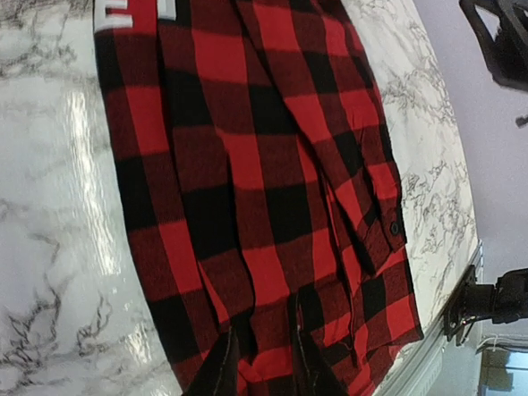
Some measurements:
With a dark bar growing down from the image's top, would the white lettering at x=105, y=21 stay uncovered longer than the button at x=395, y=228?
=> no
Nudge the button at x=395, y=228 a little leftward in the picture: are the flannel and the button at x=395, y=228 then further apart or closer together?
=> closer together
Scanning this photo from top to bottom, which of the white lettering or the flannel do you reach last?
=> the flannel
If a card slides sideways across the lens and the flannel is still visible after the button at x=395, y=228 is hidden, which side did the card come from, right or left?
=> right
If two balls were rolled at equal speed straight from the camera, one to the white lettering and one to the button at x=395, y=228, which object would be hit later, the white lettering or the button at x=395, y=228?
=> the button
